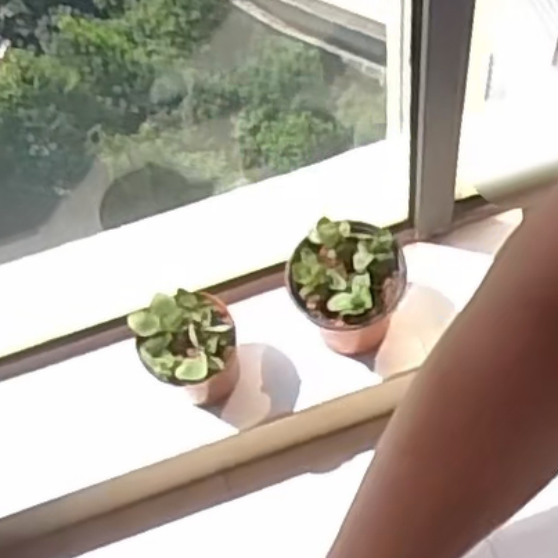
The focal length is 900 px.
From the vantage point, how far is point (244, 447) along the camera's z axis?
45.49 inches

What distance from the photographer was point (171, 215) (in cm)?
128.5

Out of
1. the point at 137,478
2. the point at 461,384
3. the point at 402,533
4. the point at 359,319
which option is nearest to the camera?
the point at 461,384

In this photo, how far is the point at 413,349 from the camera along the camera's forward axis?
1.18m

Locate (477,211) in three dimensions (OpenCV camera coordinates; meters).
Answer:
(0.272, -0.093, 1.215)

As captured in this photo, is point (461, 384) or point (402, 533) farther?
point (402, 533)

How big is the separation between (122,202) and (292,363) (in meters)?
0.32

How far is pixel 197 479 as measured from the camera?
46.62 inches

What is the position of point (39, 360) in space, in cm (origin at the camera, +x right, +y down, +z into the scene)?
(-30.4, 10.4, 116.6)

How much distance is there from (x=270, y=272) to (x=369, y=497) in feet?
2.65

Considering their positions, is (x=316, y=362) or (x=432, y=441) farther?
(x=316, y=362)

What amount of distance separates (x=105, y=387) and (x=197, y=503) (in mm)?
197

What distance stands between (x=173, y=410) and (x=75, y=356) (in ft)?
0.48

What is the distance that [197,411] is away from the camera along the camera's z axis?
1.13 m

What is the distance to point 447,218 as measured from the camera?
3.948ft

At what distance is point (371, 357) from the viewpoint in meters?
1.15

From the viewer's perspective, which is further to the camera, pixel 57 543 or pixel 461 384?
pixel 57 543

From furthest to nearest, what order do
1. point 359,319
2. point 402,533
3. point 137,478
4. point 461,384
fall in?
point 137,478 > point 359,319 > point 402,533 > point 461,384

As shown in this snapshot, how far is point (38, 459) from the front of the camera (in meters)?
1.15

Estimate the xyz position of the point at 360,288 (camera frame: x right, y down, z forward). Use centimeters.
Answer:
(9.6, 1.1, 103.9)

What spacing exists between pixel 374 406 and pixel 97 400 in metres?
0.35

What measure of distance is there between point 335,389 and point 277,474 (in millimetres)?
157

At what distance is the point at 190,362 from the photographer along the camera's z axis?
3.456 ft
